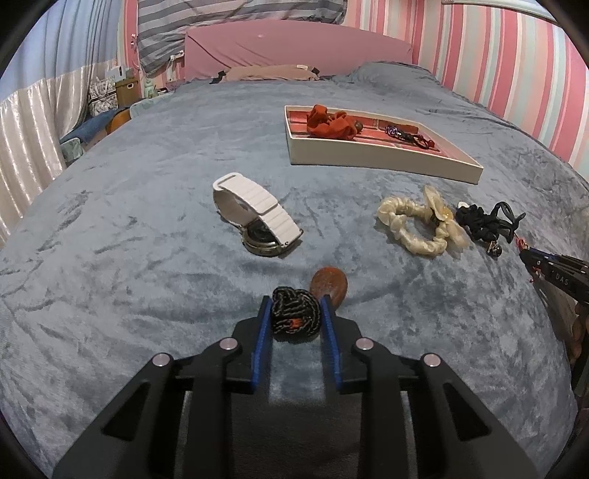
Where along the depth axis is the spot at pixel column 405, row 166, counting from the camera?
The spot at pixel column 405, row 166 sits about 11 inches away.

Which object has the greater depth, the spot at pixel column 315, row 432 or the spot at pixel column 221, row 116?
Farther: the spot at pixel column 221, row 116

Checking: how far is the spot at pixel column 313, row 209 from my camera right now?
8 inches from the camera.

